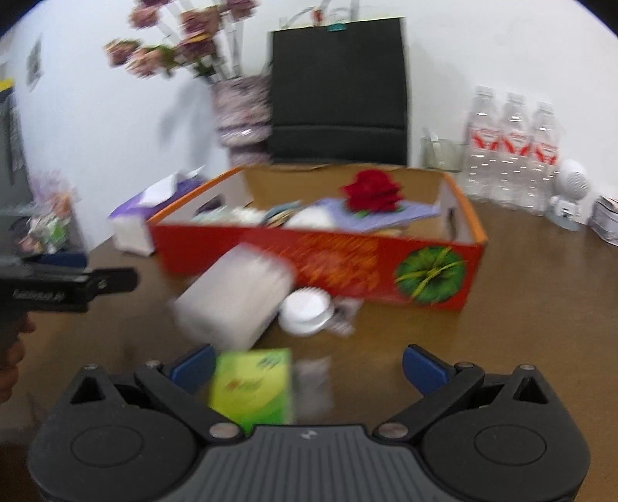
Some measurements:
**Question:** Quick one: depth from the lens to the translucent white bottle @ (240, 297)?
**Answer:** About 8.1 in.

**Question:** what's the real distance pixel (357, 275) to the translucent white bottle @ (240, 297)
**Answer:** Best guess: 3.9 in.

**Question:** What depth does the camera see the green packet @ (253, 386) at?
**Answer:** Close to 6.5 in.

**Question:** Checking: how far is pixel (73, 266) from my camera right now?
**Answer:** Maybe 8.3 in.

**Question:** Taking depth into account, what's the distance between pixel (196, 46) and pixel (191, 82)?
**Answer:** Looks like 12.1 in.

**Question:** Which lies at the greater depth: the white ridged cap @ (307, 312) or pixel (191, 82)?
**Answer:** That would be pixel (191, 82).

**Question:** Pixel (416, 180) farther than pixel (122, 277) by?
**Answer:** I'd say 8.1 in.

